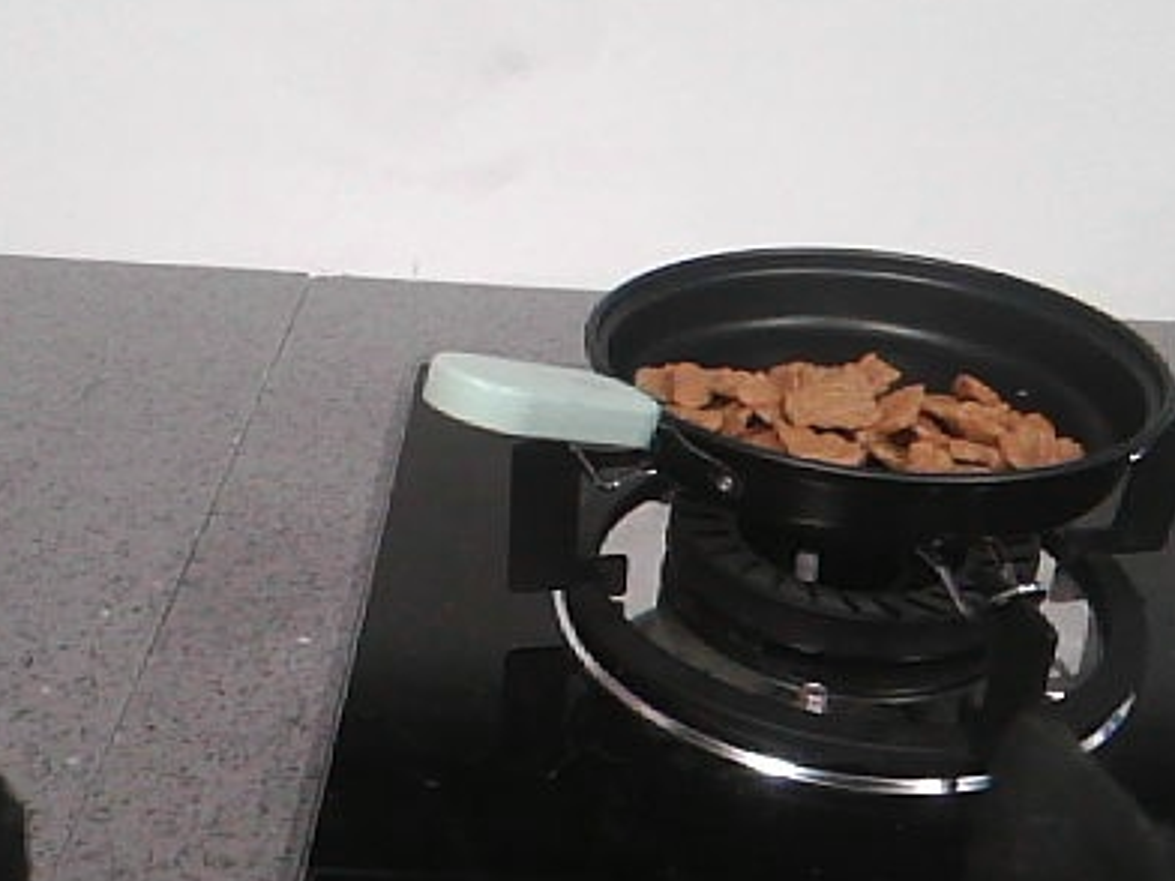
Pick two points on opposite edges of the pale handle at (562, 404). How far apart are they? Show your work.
Physical size ~ 5.7 cm
Edges: (424, 384), (658, 418)
Size in the image = sqrt((658 - 424)**2 + (418 - 384)**2) = 236 px
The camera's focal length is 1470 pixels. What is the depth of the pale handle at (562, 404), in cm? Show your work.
Depth = focal length * physical size / size in the image = 1470 * 5.7 / 236 = 35.5 cm
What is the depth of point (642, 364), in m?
0.457
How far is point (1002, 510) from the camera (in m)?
0.360
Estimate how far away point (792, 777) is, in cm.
38.7
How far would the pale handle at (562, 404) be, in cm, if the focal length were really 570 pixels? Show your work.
Depth = focal length * physical size / size in the image = 570 * 5.7 / 236 = 13.8 cm
